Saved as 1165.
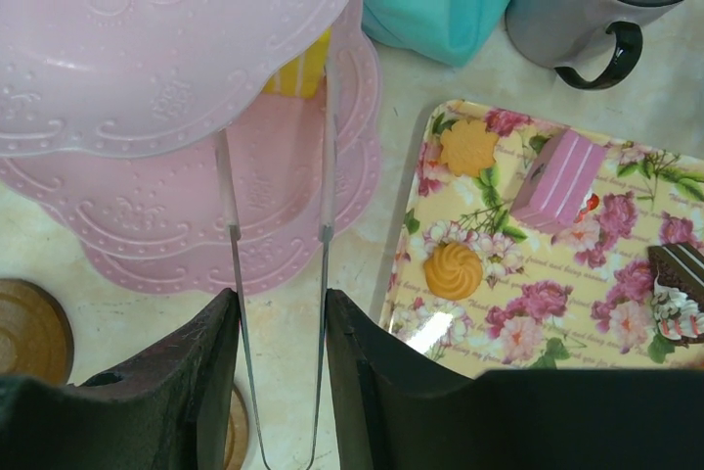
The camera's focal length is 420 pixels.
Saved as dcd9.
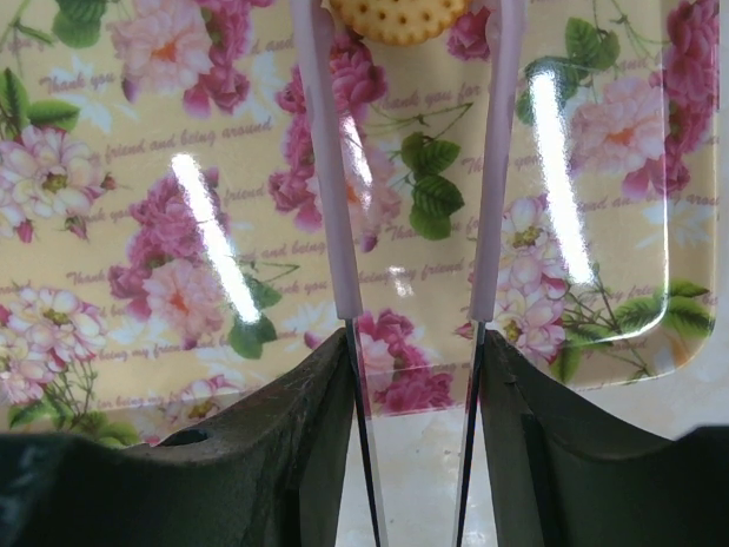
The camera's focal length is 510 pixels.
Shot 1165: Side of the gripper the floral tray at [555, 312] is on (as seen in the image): right
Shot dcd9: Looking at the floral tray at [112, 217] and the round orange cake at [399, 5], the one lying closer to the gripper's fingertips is the round orange cake.
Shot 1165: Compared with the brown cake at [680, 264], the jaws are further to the left in the image.
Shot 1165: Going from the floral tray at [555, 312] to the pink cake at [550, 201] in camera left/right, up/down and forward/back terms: 1.6 cm to the left, 8.0 cm up and 2.0 cm back.
